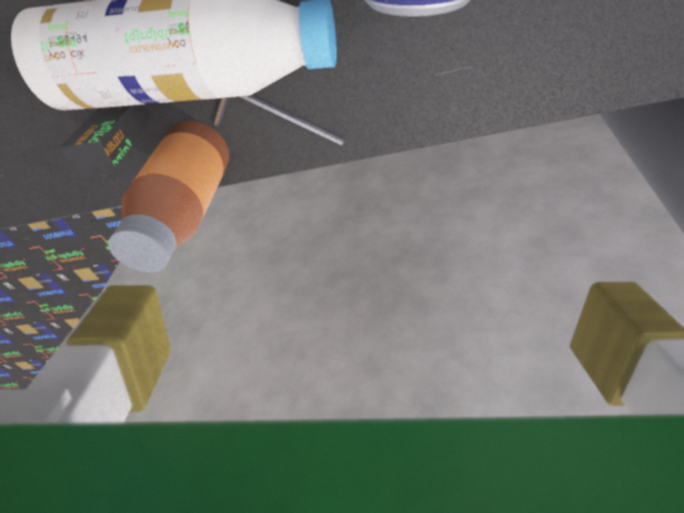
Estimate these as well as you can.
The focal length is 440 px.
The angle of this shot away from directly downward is 45 deg.
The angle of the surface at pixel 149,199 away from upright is 23 deg.
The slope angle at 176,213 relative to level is 67 deg.
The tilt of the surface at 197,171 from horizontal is 90 deg.
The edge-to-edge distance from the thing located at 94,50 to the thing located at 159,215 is 1.0 inches.
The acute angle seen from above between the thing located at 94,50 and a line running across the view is 7 deg.
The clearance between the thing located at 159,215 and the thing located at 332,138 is 0.2 inches.
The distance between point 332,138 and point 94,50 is 5.3 inches.
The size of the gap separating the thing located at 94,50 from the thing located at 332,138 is 0.4 inches.
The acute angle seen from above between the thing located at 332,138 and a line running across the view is 26 deg.
